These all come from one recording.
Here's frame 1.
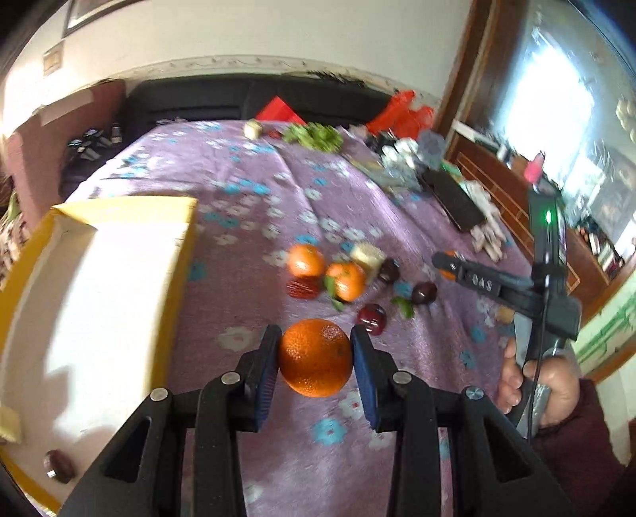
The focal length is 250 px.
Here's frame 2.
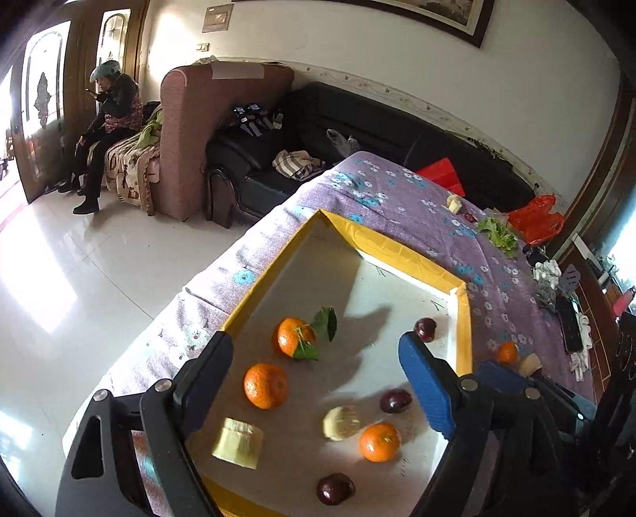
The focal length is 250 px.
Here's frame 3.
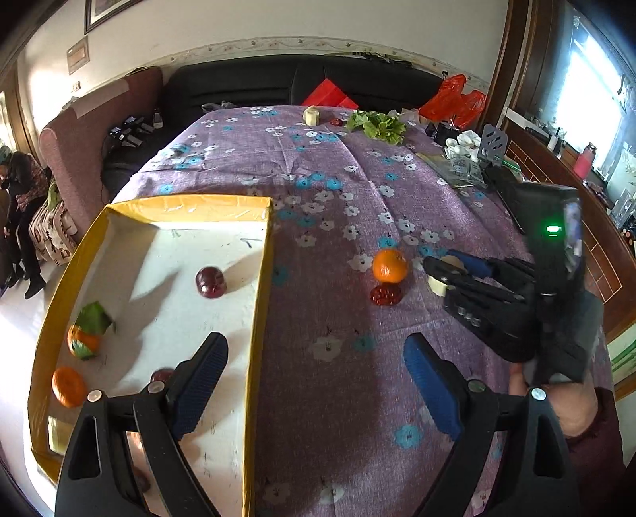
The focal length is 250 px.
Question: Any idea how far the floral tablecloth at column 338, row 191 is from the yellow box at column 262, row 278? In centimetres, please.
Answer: Close to 18.4cm.

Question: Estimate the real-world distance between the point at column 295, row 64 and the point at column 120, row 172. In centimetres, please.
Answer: Around 107.2cm, point to point.

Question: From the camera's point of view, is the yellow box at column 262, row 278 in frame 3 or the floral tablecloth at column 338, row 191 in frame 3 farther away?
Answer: The floral tablecloth, it's more distant.

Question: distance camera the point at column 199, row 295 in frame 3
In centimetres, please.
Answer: Roughly 20.7cm from the viewpoint.

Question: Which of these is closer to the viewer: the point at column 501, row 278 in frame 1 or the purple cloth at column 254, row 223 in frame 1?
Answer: Looks like the point at column 501, row 278 in frame 1.

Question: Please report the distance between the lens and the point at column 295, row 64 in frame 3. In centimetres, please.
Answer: Maybe 100.0cm.

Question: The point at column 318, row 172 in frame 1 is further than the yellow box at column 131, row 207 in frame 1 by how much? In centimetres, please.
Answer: By about 19.1cm.

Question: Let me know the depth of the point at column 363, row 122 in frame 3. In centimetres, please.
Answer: Close to 42.4cm.

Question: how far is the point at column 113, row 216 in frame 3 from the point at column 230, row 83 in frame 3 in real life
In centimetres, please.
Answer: It comes to 129.7cm.

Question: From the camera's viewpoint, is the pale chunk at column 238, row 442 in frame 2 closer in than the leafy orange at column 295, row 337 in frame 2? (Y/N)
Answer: Y

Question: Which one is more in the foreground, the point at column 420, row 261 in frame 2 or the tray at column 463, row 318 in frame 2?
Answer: The tray at column 463, row 318 in frame 2 is closer to the camera.

